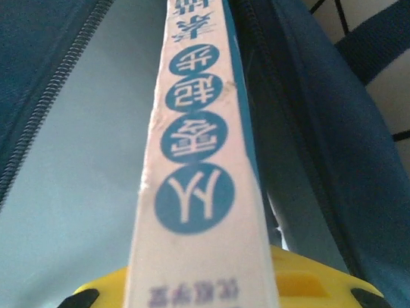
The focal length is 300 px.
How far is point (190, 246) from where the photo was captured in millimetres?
54

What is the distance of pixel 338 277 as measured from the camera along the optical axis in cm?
6.6

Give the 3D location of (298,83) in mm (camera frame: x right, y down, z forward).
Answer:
(36, -27, 111)

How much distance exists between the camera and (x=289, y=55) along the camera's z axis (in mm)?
111

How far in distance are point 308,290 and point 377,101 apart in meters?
0.133

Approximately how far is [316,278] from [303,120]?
6.2cm

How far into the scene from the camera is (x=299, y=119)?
112mm

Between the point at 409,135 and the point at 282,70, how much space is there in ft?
0.277

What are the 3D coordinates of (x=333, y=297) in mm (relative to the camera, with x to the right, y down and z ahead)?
(25, 28, 59)

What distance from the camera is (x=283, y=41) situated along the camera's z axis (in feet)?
0.367

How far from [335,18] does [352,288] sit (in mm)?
174

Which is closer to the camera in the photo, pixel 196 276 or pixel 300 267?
pixel 196 276

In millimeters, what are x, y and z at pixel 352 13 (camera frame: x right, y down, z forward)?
(86, -83, 169)

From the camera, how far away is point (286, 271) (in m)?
0.070

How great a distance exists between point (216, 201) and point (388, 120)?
5.55 inches

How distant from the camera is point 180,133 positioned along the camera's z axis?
0.230ft

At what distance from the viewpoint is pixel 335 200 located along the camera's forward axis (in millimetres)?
113

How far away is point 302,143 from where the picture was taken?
0.373 ft

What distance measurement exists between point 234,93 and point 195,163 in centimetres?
2.1
